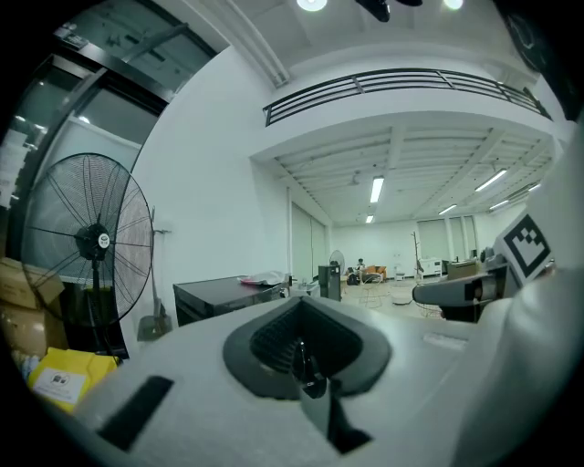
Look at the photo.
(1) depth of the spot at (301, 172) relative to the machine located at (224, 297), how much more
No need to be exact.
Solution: Around 2.0 m.
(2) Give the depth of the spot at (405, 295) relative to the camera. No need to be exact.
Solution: Around 2.6 m.
